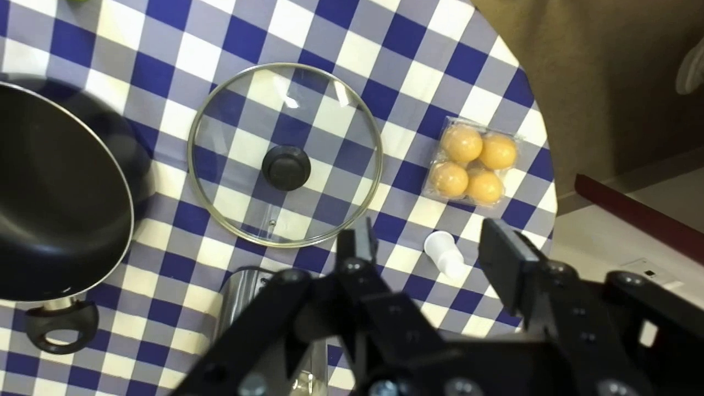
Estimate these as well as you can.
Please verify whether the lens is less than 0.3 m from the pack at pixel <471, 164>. no
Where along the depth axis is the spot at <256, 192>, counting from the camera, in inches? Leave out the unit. 21.5
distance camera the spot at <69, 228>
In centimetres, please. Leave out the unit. 54.0
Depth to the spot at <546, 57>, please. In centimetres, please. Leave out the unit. 127.3
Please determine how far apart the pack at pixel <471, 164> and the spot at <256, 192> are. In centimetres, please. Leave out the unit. 28.6
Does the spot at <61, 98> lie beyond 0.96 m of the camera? no
